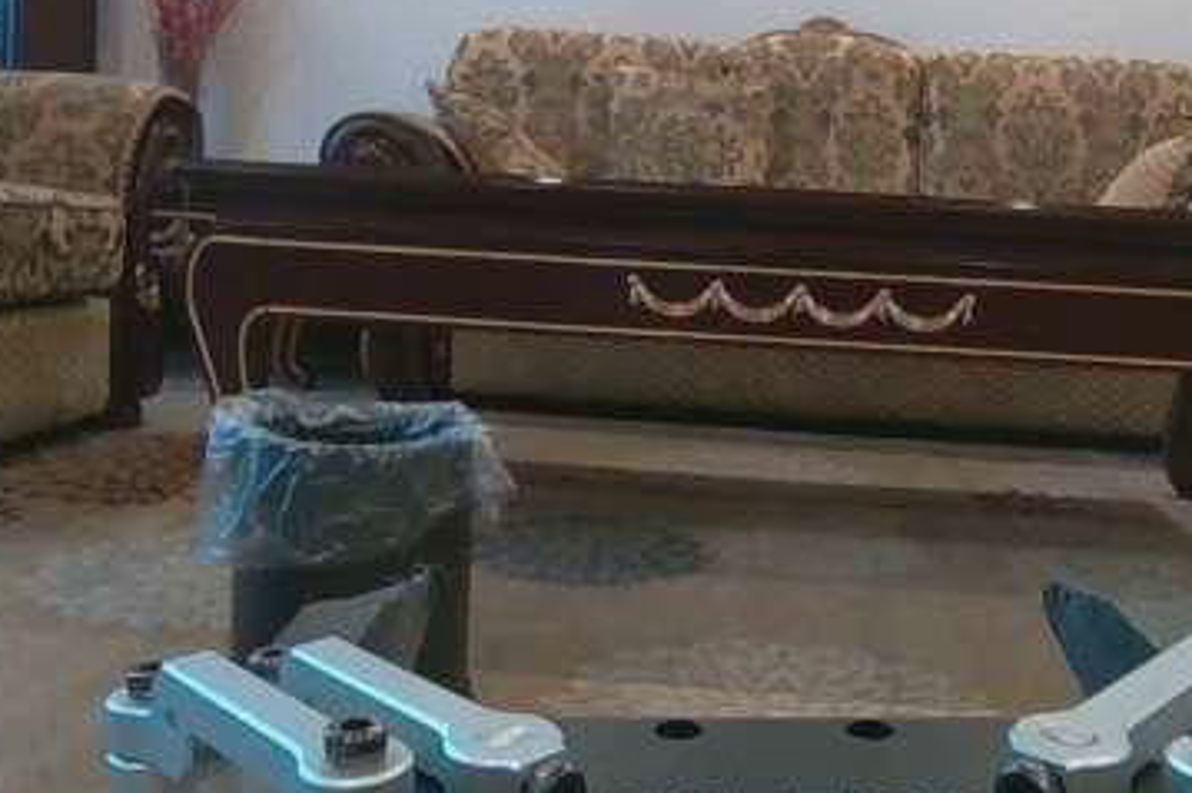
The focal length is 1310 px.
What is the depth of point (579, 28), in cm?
382.4
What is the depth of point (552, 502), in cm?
208.8
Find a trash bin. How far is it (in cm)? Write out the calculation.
Pixel: (337, 499)
Opposite edges: (200, 505), (469, 549)
Span in the image = √((469 - 200)² + (549 - 505)²) = 273 px
Actual span ≈ 24.0 cm
Depth = focal length × actual span / span in the image = 1310 × 24.0 / 273 = 115.2 cm
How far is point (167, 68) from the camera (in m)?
3.688
